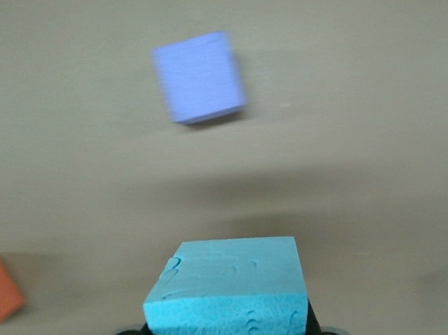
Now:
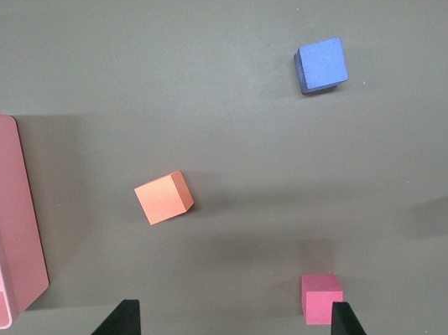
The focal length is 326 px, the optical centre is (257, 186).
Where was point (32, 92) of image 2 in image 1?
out of view
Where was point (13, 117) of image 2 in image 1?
out of view
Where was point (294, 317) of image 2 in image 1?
out of view
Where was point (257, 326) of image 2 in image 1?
out of view
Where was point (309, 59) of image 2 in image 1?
[173, 69]
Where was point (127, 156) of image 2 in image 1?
out of view
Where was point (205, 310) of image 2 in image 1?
out of view
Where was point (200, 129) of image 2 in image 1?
[22, 186]
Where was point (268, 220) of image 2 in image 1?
hidden
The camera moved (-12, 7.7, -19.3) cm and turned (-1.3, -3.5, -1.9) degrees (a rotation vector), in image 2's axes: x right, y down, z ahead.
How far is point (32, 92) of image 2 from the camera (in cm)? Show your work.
In image 1: out of view, so can't triangulate
Depth ≈ 51.4 cm
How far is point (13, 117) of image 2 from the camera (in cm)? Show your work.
In image 1: out of view, so can't triangulate
Depth ≈ 52.1 cm
